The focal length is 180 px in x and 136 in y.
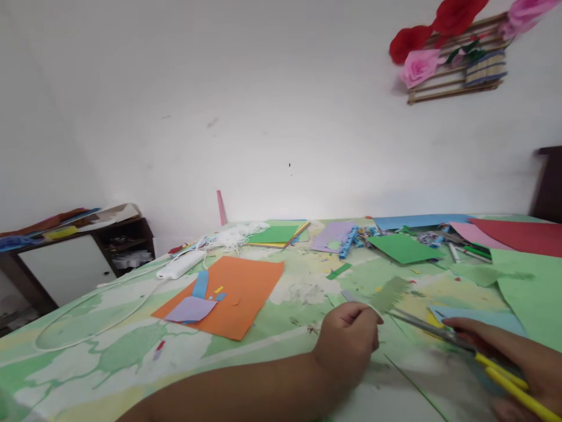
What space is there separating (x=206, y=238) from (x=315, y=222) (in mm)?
496

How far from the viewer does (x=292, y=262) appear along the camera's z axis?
19.86 inches

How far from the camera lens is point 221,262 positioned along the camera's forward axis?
0.548 meters

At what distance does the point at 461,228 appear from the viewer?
0.570 m

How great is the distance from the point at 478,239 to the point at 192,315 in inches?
28.73

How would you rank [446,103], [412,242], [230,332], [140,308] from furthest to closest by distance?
[446,103] → [412,242] → [140,308] → [230,332]

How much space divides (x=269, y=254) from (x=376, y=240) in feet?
1.069

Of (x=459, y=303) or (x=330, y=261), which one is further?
(x=330, y=261)

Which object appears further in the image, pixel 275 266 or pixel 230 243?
pixel 230 243

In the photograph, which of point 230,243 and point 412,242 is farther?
point 230,243

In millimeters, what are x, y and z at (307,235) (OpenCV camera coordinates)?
(101, 126, 702)

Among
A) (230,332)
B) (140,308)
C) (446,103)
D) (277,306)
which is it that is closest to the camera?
(230,332)

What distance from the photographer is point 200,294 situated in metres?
0.406

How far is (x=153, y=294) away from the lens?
42.7 centimetres

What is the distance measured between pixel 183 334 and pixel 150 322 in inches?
3.60

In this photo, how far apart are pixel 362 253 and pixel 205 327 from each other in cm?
42.7

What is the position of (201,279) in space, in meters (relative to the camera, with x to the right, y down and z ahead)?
(-0.209, 0.239, 0.468)

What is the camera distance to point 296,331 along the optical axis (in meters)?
0.288

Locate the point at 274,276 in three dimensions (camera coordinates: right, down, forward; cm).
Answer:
(-1.7, 21.4, 45.1)

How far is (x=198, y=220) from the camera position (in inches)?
57.29

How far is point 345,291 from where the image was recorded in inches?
14.73

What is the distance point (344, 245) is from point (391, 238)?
14.4cm

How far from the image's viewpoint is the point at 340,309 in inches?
8.99
